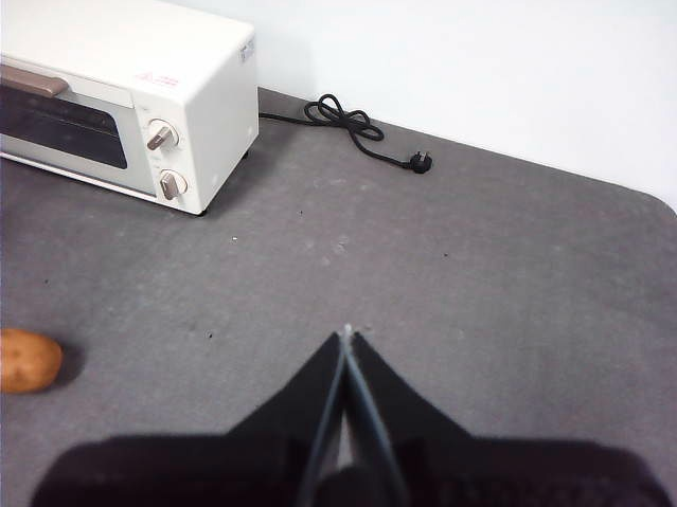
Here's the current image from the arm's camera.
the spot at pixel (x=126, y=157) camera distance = 61.0 centimeters
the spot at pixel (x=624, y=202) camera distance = 82.9 centimeters
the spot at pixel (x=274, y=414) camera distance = 8.6 centimeters
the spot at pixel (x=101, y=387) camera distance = 51.4 centimeters
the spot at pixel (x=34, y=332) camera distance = 54.3 centimeters
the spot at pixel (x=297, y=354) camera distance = 56.7 centimeters
